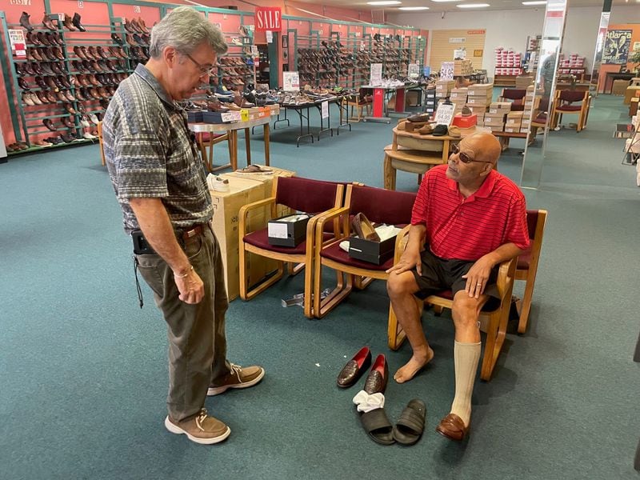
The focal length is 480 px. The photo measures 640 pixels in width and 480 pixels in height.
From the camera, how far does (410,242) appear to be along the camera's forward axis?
8.36ft

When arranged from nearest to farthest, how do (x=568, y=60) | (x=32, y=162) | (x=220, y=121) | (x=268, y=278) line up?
1. (x=268, y=278)
2. (x=220, y=121)
3. (x=32, y=162)
4. (x=568, y=60)

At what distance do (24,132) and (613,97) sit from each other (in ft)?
59.1

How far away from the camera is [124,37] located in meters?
8.87

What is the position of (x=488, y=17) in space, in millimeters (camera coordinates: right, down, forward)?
(7211, -9541, 20766)

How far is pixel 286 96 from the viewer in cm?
914

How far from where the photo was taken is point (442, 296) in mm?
2428

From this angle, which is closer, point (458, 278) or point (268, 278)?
point (458, 278)

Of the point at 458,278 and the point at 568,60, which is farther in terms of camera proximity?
the point at 568,60

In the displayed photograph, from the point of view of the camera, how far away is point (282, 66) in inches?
552

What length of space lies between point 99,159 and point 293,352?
6.05 meters

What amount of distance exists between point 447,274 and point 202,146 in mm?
5016

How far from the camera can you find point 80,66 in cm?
838

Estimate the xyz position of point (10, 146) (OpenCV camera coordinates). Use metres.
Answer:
(-4.90, -1.49, 7.67)

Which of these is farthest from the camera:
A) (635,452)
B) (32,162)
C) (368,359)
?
(32,162)

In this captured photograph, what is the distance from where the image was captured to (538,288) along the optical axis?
3.49m

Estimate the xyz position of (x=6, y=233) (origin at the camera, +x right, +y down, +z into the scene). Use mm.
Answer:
(-2886, -63, 4469)

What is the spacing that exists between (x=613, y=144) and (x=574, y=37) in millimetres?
13737

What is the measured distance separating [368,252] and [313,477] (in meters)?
1.24

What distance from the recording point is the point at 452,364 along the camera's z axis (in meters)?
2.63

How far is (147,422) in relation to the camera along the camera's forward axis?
7.22ft

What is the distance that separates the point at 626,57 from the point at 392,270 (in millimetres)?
21201

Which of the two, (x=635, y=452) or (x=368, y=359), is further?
(x=368, y=359)
